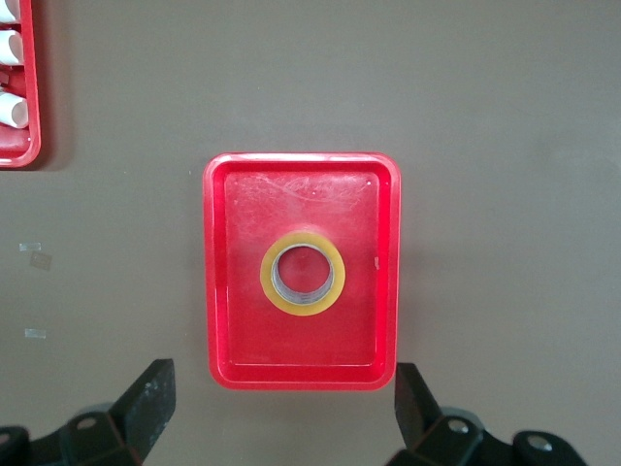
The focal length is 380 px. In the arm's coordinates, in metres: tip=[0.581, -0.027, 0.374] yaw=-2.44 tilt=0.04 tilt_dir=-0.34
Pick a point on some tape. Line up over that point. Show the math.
Tape: at (302, 273)
Where the gripper would land: (308, 254)
Error right in the picture ≈ -0.009 m
Error up in the picture ≈ -0.028 m
Picture right, in the arm's axes = (cos(yaw), sin(yaw)) = (cos(-2.44), sin(-2.44)) = (-0.764, -0.645)
Picture up, in the arm's axes = (-sin(yaw), cos(yaw)) = (0.645, -0.764)
Move = error right * picture right + error up * picture up = -0.009 * (-0.764, -0.645) + (-0.028) * (0.645, -0.764) = (-0.011, 0.027) m
Goal = tip + move = (0.581, -0.027) + (-0.011, 0.027) = (0.570, 0.000) m
Length of the move = sqrt((-0.011)^2 + 0.027^2) = 0.029 m
Lined up to begin with (within 0.02 m)? 0.029 >= 0.02, so no
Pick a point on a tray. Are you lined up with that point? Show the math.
Tray: at (225, 329)
Where the gripper would land: (308, 254)
Error right in the picture ≈ -0.123 m
Error up in the picture ≈ -0.108 m
Picture right, in the arm's axes = (cos(yaw), sin(yaw)) = (cos(-2.44), sin(-2.44)) = (-0.764, -0.645)
Picture up, in the arm's axes = (-sin(yaw), cos(yaw)) = (0.645, -0.764)
Move = error right * picture right + error up * picture up = -0.123 * (-0.764, -0.645) + (-0.108) * (0.645, -0.764) = (0.024, 0.162) m
Goal = tip + move = (0.581, -0.027) + (0.024, 0.162) = (0.605, 0.135) m
Length of the move = sqrt(0.024^2 + 0.162^2) = 0.164 m
Lined up (within 0.02 m)? 0.164 >= 0.02, so no
